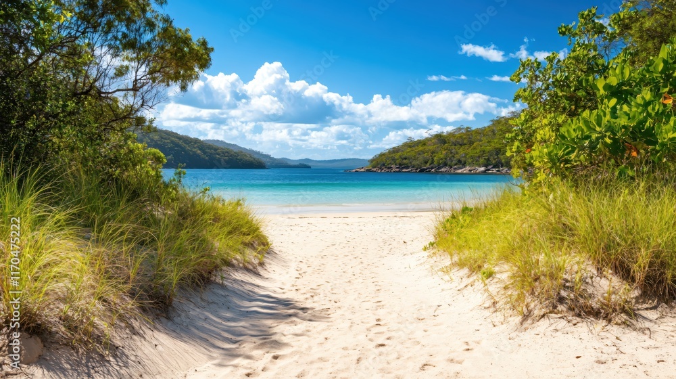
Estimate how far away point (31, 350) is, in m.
2.88
